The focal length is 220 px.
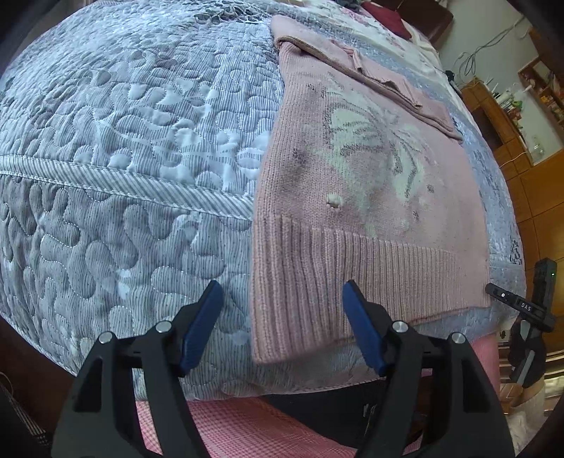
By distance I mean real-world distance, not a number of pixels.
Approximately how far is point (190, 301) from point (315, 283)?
75 mm

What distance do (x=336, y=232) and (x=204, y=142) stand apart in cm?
11.5

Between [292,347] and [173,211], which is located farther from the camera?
[173,211]

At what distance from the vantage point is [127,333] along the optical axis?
0.09 m

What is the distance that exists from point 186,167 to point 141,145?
0.04 meters

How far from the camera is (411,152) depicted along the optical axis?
0.799 ft

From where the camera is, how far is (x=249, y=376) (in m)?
0.10

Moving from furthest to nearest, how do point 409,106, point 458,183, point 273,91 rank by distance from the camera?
1. point 409,106
2. point 458,183
3. point 273,91

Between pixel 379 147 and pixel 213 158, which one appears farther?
pixel 379 147

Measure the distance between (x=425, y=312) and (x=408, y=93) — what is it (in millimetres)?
432

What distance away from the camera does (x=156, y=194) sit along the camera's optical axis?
11.9 cm

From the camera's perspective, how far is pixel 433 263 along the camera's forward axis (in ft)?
0.64

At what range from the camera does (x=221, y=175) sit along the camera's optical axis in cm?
14.2

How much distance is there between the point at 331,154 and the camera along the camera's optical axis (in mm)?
160

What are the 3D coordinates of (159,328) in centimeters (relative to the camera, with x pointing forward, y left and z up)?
(6.9, 4.9, -3.8)

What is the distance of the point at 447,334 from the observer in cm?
20.7

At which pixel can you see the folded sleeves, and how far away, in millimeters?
[374,70], 314 millimeters

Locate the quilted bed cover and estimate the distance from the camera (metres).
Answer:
[134, 147], 0.114 metres

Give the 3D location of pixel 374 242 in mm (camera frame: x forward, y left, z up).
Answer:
(163, -73, -9)
